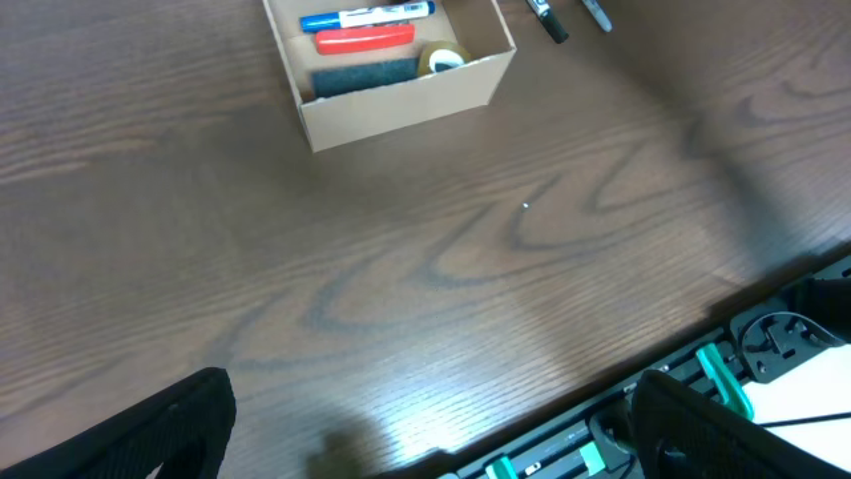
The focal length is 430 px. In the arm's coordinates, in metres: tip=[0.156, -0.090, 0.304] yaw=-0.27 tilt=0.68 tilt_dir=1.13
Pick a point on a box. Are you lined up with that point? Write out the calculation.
Box: pixel (355, 115)
Going straight down, the gripper lands at: (379, 348)
Offset right in the picture ≈ -0.029 m
Offset up in the picture ≈ 0.199 m
Picture right, in the arm's axes = (cos(yaw), sin(yaw)) = (cos(-0.27), sin(-0.27)) = (0.964, -0.267)
Picture up, in the arm's axes = (-sin(yaw), cos(yaw)) = (0.267, 0.964)
Move = offset right * picture right + offset up * picture up = -0.029 * (0.964, -0.267) + 0.199 * (0.267, 0.964) = (0.025, 0.200) m
Goal = tip + move = (0.156, -0.090) + (0.025, 0.200) = (0.181, 0.110) m
Distance to move = sqrt(0.025^2 + 0.200^2) = 0.202 m
Lined up (within 0.02 m)? 0.202 >= 0.02, so no
